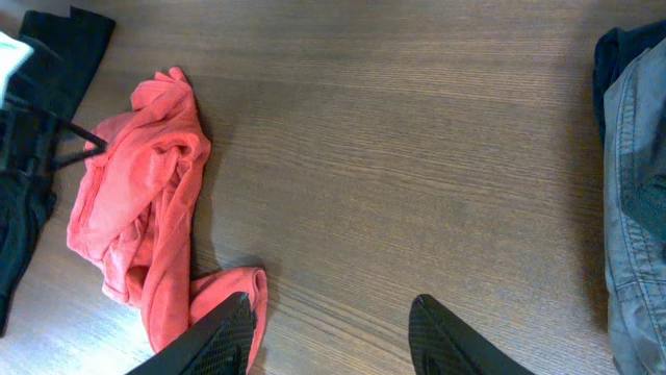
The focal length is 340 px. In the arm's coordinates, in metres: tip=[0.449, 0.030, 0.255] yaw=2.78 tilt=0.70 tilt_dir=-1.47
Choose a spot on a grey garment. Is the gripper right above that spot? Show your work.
Grey garment: at (635, 98)
Going straight down, the gripper lands at: (423, 269)
Gap right in the image: about 0.158 m
Gap up in the image: about 0.125 m
Image right, in the arm's axes = (cos(yaw), sin(yaw)) = (cos(2.78), sin(2.78)) = (-0.935, 0.354)
Image up, in the arm's axes = (-sin(yaw), cos(yaw)) = (-0.354, -0.935)
Move = gap right * image right + gap up * image up = 0.158 * (-0.935, 0.354) + 0.125 * (-0.354, -0.935) = (-0.192, -0.061) m
New position = tip + move = (0.449, 0.030) + (-0.192, -0.061) = (0.257, -0.031) m
Distance to move = sqrt((-0.192)^2 + (-0.061)^2) = 0.201 m
Lined up (within 0.02 m)? 0.201 >= 0.02, so no
